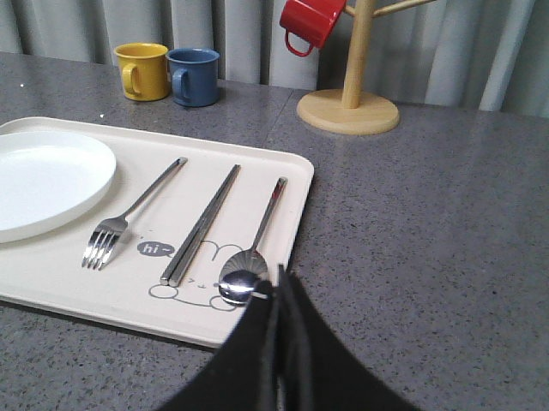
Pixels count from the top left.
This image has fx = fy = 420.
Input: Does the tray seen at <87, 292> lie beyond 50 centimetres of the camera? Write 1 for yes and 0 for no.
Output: 0
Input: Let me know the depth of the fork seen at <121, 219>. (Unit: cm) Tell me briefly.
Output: Maybe 36 centimetres.
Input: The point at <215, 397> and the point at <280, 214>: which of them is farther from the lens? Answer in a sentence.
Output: It would be the point at <280, 214>.
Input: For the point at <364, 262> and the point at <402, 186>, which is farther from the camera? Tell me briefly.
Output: Farther: the point at <402, 186>
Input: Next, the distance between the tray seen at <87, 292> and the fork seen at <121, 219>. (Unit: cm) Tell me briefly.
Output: Roughly 7 centimetres in a straight line.
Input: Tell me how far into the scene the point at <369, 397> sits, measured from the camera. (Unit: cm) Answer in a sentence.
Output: I'd estimate 6 centimetres.
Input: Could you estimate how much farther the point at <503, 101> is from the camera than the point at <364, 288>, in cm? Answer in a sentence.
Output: I'd say 33 centimetres.
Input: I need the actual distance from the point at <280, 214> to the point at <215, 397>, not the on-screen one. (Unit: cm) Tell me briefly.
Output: Somewhere around 34 centimetres.
